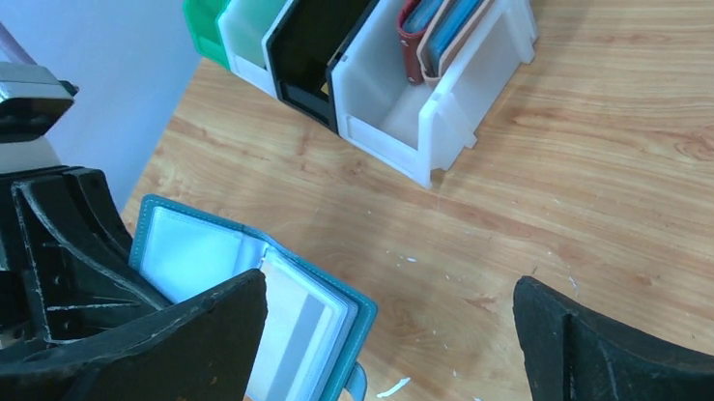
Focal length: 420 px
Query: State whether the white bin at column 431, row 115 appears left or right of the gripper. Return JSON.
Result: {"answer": "right"}
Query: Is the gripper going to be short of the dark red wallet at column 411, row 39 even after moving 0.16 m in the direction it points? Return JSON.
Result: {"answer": true}
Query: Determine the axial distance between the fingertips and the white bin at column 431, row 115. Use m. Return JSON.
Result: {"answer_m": 0.175}
